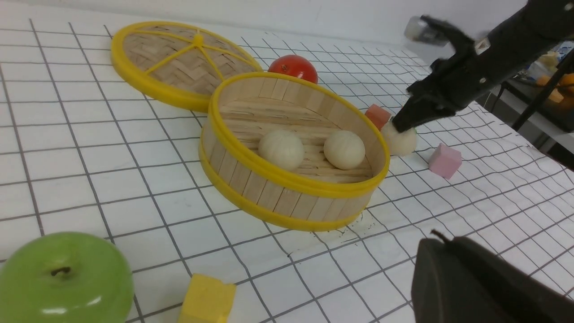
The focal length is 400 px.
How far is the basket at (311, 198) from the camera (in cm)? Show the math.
Actual size ~ 19.2 cm
Opposite edges: (208, 111), (371, 193)
Apparent size = sqrt((371 - 208)**2 + (193 - 111)**2) = 182 px
Distance from the camera = focal length * actual size / apparent size = 400 * 19.2 / 182 = 42.2 cm
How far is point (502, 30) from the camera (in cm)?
43.7
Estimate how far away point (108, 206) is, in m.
0.366
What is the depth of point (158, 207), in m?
0.385
